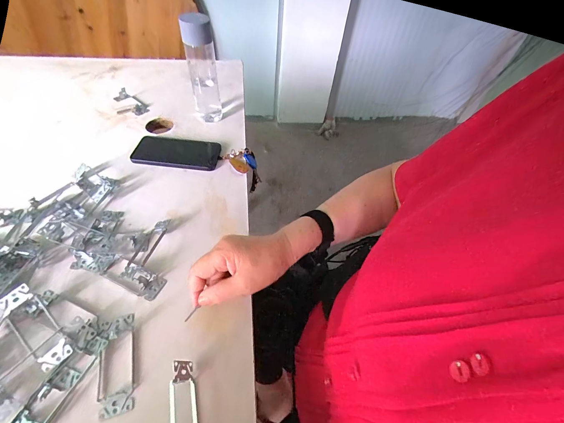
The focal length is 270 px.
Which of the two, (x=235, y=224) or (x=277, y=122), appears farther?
(x=277, y=122)

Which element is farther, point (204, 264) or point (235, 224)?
point (235, 224)

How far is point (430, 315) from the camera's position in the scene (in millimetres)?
193

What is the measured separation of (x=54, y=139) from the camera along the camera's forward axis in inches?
22.41

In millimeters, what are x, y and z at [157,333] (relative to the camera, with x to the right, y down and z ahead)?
(-156, 152, 332)

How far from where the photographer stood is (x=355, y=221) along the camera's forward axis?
38.4 cm

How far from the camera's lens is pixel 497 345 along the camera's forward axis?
158 millimetres

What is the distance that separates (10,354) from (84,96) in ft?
1.869

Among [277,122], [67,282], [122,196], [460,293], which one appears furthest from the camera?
[277,122]

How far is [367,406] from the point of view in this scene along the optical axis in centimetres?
20.9

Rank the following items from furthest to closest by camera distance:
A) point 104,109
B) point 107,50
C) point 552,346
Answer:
point 107,50 > point 104,109 > point 552,346

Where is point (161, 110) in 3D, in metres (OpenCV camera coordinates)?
(-0.280, -0.235, 0.616)

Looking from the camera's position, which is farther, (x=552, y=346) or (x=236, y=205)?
(x=236, y=205)

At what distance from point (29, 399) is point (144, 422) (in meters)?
0.126

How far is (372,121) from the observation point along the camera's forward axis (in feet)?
5.532

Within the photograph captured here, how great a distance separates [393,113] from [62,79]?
1.738 m

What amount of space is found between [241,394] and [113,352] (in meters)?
0.161

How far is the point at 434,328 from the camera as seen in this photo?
0.617ft

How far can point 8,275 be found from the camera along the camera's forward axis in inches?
14.10

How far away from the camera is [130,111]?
61.3 cm

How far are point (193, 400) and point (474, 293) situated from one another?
0.301 meters

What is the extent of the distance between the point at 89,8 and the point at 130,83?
843 millimetres

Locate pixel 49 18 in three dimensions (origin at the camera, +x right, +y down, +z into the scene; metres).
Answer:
(-0.962, -0.800, 1.100)
